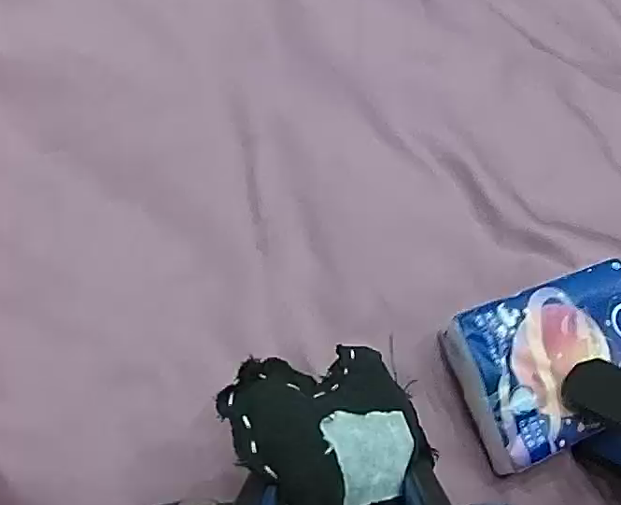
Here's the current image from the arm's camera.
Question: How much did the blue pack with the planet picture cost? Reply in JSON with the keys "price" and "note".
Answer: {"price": null, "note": "The price can't be told from the photo."}

Question: Distance of pixel <363, 205> from the lens (cm)? No need to be exact. Digits only.
Answer: 25

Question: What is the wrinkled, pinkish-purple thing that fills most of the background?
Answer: It is a piece of fabric that looks like a bedsheet.

Question: how far away is the tissue pack located at <558, 367> from the camera in this shot
In cm, please. No need to be exact. Digits only.
Answer: 21

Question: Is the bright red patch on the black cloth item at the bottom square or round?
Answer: The patch is pale grey, not red.

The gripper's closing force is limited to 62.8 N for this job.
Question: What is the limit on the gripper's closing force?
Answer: The closing force is limited to 62.8 N.

